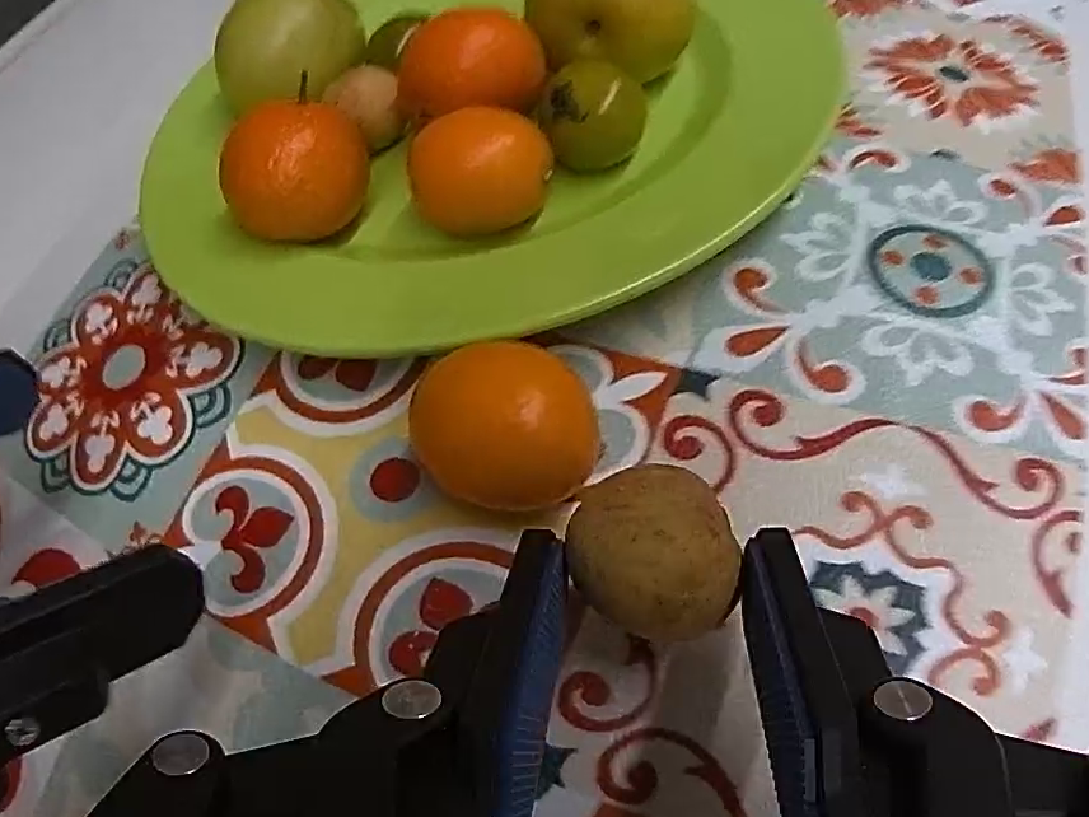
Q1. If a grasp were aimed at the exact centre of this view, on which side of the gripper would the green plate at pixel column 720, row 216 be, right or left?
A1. right

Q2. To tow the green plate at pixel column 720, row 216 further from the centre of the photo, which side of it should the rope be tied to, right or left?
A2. right

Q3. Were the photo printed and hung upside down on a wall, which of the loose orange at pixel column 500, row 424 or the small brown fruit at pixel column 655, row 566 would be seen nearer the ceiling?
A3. the small brown fruit

